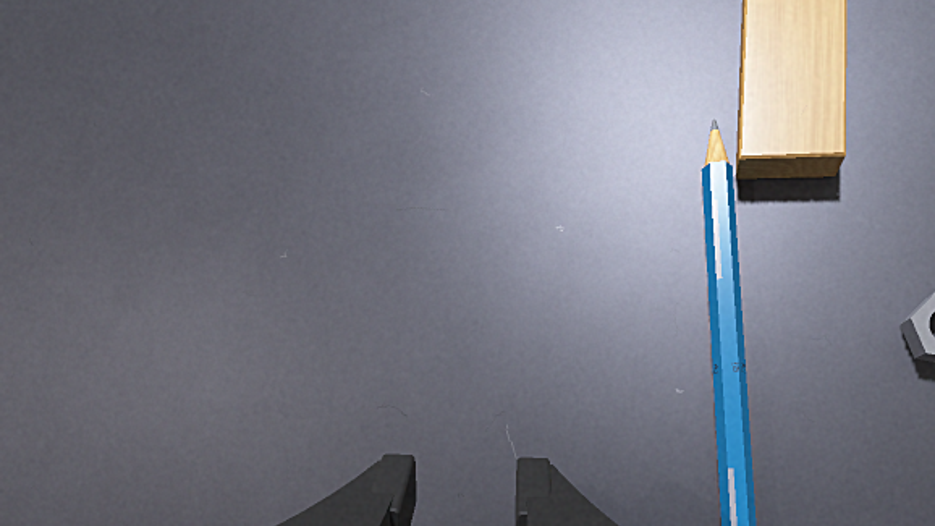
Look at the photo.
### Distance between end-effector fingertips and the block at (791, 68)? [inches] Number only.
5

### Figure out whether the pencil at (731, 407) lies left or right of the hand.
right

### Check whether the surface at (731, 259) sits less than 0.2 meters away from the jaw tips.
Yes.

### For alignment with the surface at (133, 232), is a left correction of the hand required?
Yes.

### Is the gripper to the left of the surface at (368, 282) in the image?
No.

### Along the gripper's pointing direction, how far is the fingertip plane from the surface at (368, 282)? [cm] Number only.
7

